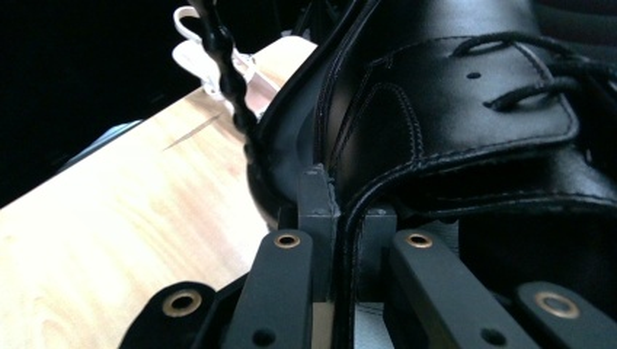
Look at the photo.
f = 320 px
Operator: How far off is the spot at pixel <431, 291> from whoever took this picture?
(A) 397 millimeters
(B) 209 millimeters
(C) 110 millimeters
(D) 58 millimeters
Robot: (D) 58 millimeters
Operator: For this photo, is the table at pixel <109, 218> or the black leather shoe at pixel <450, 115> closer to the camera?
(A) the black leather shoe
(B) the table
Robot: (A) the black leather shoe
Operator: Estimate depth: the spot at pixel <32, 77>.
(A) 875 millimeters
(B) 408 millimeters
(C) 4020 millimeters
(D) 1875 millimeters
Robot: (A) 875 millimeters
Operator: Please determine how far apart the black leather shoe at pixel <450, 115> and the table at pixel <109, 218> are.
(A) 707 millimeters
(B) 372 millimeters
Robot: (B) 372 millimeters
